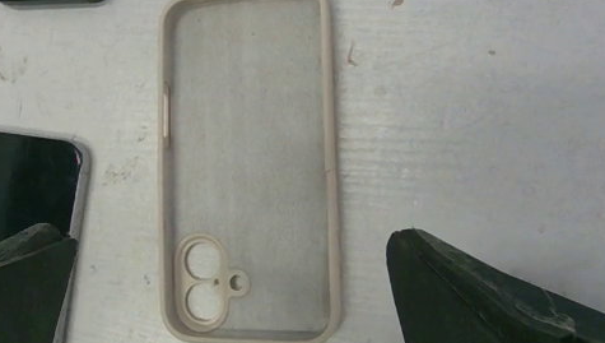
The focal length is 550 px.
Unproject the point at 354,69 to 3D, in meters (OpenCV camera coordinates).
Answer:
(0.021, -0.043, 0.235)

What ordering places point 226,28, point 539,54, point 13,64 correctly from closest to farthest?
1. point 539,54
2. point 226,28
3. point 13,64

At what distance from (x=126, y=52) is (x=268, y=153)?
8.6 cm

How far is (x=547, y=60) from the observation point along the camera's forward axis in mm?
222

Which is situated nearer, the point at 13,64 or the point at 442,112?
the point at 442,112

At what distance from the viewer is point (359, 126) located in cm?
23.3

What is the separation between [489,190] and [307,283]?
0.264 feet

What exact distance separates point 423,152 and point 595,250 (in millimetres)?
70

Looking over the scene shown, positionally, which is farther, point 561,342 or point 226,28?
point 226,28

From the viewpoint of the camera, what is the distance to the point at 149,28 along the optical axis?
25.5cm

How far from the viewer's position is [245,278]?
237 millimetres

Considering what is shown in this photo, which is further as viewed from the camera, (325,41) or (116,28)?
(116,28)

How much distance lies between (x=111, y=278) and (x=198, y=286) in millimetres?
43

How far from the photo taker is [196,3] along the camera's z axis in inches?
9.87

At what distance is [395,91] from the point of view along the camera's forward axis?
0.231 m

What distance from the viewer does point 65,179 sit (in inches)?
9.81

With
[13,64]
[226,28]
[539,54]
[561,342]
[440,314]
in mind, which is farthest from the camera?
[13,64]

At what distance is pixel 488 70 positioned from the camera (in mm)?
225

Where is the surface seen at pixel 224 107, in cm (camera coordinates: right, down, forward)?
(-3.5, -2.8, 24.4)

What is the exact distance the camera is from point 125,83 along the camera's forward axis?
0.256m

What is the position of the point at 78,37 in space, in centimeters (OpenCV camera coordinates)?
(-11.1, -6.6, 26.2)

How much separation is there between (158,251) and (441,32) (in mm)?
153

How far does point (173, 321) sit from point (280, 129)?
96 millimetres
